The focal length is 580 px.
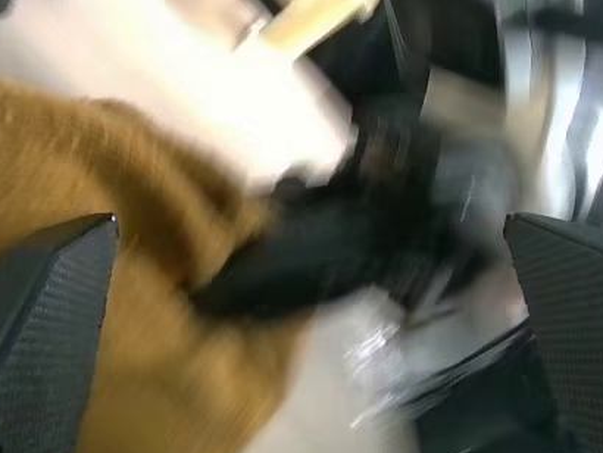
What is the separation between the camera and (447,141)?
0.521 ft

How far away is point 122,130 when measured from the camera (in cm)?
11.3

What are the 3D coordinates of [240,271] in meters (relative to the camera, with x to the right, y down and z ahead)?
(-0.014, 0.010, 0.136)

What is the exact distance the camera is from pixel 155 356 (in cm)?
11.1

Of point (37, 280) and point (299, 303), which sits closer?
point (37, 280)

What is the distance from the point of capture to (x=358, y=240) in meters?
0.152

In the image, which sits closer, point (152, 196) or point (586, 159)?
point (152, 196)

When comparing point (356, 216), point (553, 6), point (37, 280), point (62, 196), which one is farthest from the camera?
point (356, 216)

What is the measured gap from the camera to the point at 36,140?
10.0 cm

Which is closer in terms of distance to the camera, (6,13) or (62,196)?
(62,196)

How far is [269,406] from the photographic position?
0.452ft

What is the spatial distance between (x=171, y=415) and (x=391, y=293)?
0.064 meters

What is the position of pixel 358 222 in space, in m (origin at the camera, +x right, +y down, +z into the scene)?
(0.015, -0.001, 0.158)

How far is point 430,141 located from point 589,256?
8.2 centimetres

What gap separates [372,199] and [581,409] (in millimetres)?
93

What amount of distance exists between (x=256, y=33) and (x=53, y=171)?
1.207 ft

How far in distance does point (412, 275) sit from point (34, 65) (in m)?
0.128

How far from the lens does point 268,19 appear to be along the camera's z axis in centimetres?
47.9

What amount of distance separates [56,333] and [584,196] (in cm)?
16.5

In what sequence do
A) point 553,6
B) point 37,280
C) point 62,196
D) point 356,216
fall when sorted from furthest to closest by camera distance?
point 356,216
point 553,6
point 62,196
point 37,280

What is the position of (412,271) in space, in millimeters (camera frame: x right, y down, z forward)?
(28, 11, 151)

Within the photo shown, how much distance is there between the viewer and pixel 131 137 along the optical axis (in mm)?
114

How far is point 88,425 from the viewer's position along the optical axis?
0.297 ft
